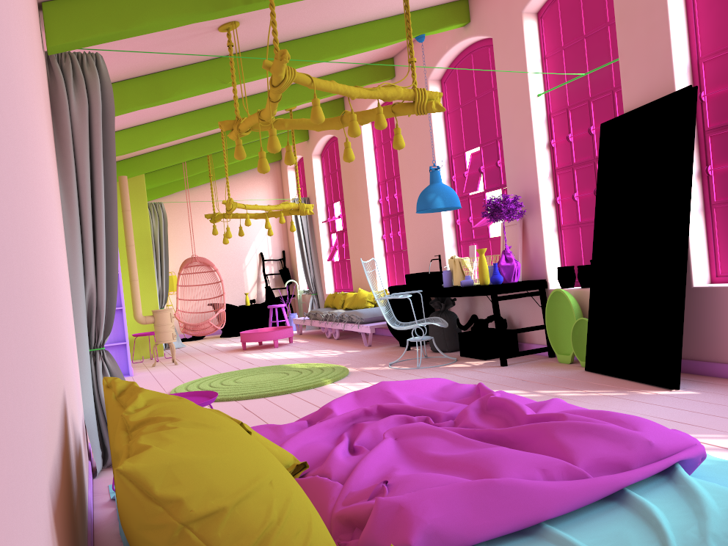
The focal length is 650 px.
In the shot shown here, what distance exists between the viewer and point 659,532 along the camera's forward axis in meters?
1.95

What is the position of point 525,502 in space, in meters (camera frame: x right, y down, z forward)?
(0.50, 0.71, 2.00)

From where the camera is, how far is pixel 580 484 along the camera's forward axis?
2111 mm

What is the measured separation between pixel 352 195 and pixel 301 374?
16.6 feet

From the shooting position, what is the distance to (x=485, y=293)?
6636mm

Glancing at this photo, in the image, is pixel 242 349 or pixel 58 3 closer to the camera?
pixel 58 3

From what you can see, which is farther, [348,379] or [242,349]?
[242,349]

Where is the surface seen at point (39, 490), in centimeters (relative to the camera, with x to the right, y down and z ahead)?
(-55, 37, 110)

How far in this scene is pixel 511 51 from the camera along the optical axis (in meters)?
6.98

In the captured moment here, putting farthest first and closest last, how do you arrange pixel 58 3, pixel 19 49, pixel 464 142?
pixel 464 142, pixel 58 3, pixel 19 49

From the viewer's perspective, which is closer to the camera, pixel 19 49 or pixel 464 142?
pixel 19 49

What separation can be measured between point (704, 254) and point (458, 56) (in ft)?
14.2

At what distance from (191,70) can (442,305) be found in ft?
12.7

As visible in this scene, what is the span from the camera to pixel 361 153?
10880 millimetres

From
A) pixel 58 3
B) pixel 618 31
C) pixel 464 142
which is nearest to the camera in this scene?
pixel 58 3

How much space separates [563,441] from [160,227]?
435 inches

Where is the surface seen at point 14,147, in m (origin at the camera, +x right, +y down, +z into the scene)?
(-0.72, -0.26, 1.35)

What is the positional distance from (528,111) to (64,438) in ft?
19.5

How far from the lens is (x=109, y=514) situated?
3.27m

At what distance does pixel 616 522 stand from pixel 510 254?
493cm

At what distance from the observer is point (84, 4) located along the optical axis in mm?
4123

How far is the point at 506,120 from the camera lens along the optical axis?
282 inches

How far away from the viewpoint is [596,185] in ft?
20.7
